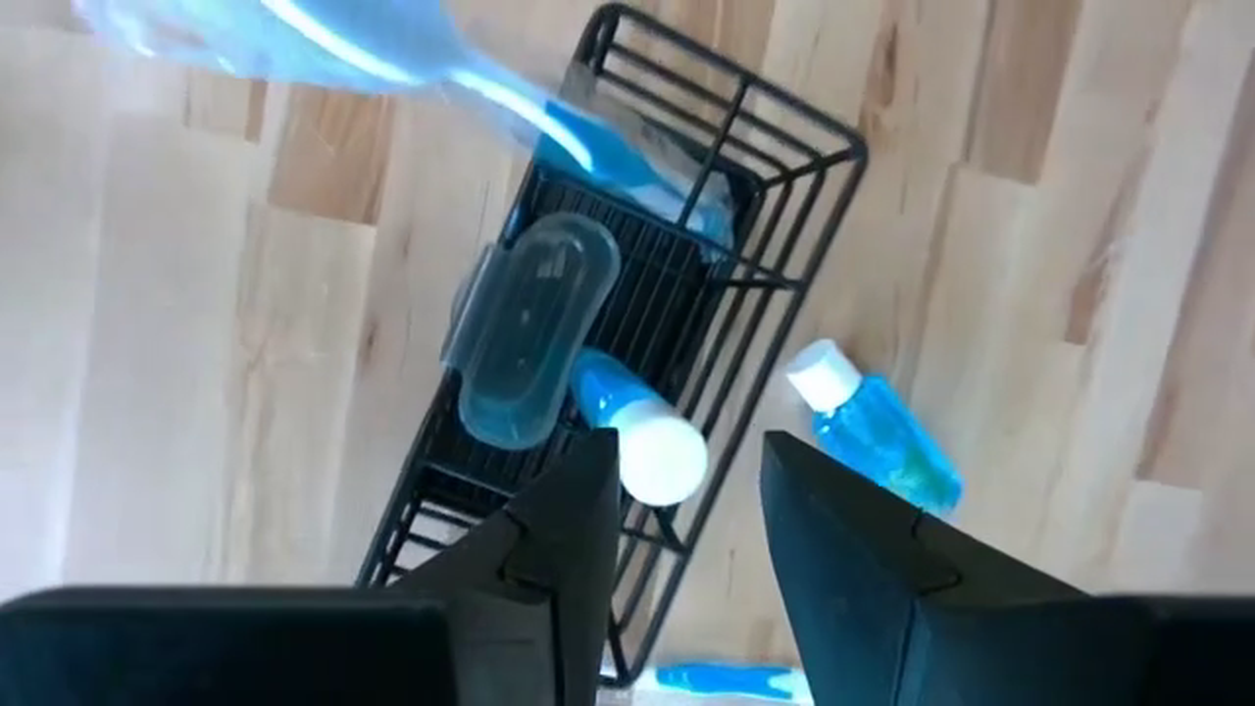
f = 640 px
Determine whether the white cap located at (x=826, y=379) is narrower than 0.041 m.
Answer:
Yes.
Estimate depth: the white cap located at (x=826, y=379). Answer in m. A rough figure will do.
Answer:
0.25 m.
